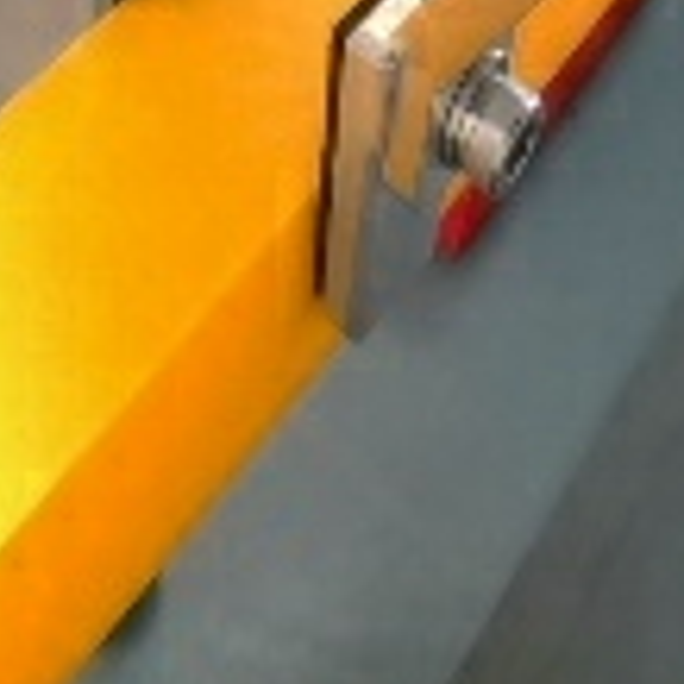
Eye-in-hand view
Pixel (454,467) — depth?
416 mm.

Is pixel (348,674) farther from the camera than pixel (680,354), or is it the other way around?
Pixel (680,354).

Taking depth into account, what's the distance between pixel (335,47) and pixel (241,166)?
18 mm.

